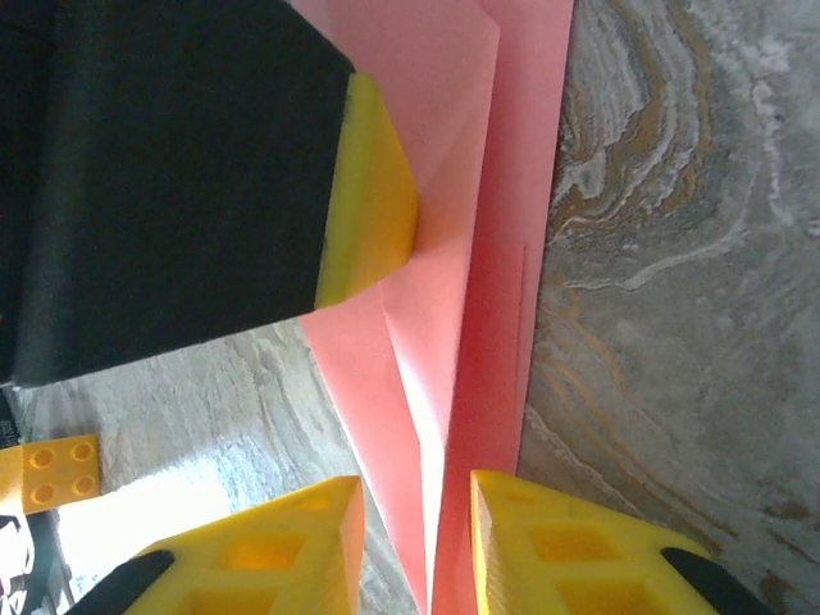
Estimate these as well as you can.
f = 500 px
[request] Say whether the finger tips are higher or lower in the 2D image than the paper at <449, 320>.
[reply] lower
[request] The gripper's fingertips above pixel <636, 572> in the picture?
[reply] yep
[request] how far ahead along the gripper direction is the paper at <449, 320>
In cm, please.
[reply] 2.9 centimetres
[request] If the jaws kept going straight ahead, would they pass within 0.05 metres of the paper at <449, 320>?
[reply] yep
